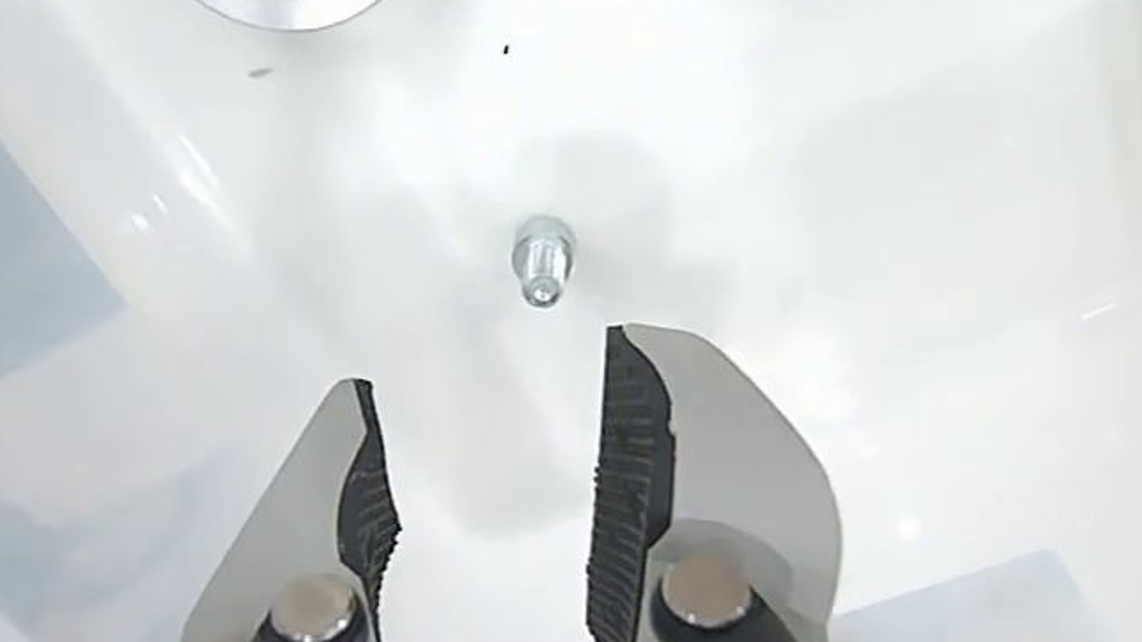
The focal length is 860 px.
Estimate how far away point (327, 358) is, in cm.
18.4
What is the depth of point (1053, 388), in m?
0.19
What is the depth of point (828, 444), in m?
0.20
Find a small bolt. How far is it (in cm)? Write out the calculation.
Position in the image: (542, 263)
Edge pixels: (543, 215), (543, 308)
Span in pixels = 308 − 215 = 93 px
Real span ≈ 1.8 cm
Depth = focal length × real span ÷ span in pixels = 860 × 1.8 ÷ 93 = 16.6 cm
